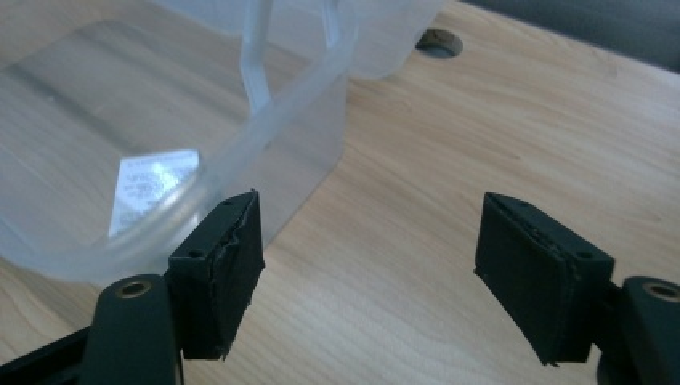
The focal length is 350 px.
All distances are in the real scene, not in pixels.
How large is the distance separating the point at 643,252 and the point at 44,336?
0.36 m

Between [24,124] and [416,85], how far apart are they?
0.32 meters

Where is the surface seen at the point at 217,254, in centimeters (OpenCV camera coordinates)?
(-2.5, 1.3, 7.0)

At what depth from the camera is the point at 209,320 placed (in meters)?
0.07

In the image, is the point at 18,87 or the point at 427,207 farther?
the point at 18,87

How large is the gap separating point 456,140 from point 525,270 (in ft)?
0.68

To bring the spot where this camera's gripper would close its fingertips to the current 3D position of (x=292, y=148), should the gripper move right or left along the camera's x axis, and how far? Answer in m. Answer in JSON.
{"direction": "left", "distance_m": 0.034}

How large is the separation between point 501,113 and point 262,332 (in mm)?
248

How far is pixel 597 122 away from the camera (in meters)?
0.28

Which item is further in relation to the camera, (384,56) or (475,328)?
(384,56)

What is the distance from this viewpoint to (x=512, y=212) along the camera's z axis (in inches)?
3.34

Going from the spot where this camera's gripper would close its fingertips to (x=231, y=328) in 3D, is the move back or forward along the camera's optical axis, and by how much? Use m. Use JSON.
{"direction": "back", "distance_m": 0.037}

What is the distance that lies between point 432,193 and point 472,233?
3.8cm

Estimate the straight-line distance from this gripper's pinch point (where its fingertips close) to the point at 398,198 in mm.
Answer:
134

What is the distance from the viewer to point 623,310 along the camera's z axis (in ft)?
0.20

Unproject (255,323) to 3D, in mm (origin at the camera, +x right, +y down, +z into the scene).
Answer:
(-47, 74, 196)

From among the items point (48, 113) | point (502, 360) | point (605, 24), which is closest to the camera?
point (502, 360)

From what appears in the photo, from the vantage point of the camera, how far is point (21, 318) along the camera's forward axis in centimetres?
19.5

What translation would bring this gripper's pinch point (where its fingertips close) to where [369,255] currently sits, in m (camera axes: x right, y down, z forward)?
(0.010, 0.033, 0.106)

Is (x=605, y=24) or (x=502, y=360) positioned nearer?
(x=502, y=360)

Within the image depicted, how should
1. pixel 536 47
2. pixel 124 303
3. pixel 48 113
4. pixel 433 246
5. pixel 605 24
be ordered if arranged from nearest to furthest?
pixel 124 303, pixel 433 246, pixel 48 113, pixel 536 47, pixel 605 24

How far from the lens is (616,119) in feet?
0.94

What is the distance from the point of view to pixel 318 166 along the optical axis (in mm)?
231

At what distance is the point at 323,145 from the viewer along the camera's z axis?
0.22 metres

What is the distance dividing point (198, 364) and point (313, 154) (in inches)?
5.26

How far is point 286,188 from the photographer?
20.8 cm

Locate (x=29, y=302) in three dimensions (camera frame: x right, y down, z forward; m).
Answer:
(-0.178, 0.064, 0.199)
